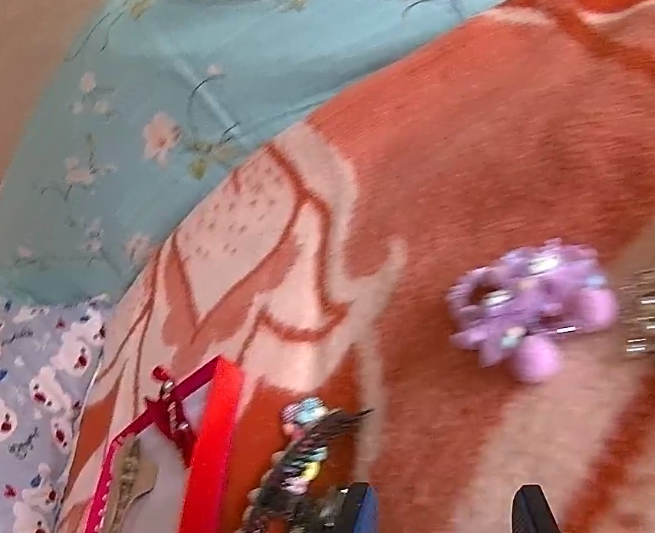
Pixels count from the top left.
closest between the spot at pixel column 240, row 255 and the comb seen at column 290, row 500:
the comb seen at column 290, row 500
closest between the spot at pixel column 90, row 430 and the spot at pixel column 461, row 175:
the spot at pixel column 461, row 175
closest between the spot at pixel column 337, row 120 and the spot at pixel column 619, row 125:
the spot at pixel column 619, row 125
